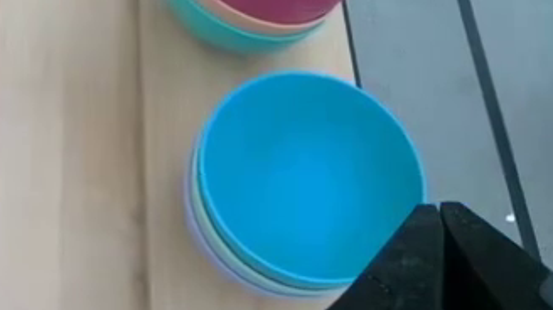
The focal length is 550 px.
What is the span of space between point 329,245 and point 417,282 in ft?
1.06

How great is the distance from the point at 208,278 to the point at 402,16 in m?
1.59

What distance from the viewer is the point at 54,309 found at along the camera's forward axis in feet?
1.36

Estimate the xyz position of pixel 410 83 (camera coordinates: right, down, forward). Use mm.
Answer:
(437, -233, 1731)

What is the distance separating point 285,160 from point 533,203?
1610mm

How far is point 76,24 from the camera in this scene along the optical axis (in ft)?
1.62

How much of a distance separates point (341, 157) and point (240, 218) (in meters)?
0.09

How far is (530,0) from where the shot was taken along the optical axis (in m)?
2.16

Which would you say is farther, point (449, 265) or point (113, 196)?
point (113, 196)

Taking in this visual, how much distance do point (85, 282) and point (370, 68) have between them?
4.548ft

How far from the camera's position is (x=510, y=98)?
6.227 feet

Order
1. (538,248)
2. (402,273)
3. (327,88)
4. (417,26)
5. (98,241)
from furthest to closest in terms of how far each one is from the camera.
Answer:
(417,26) > (538,248) > (98,241) > (327,88) > (402,273)

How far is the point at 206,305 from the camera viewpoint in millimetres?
417

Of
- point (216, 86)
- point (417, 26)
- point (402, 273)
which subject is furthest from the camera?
point (417, 26)

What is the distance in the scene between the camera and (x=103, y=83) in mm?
485

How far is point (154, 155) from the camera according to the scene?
17.34 inches

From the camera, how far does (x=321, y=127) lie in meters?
0.40

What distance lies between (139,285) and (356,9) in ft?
4.88

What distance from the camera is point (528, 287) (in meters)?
0.07

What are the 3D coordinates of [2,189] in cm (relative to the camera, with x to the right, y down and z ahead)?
(-19.1, 2.4, 43.1)

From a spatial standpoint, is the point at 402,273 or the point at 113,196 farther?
the point at 113,196

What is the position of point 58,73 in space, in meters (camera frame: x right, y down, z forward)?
(-0.171, -0.066, 0.475)

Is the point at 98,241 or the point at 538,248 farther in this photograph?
the point at 538,248
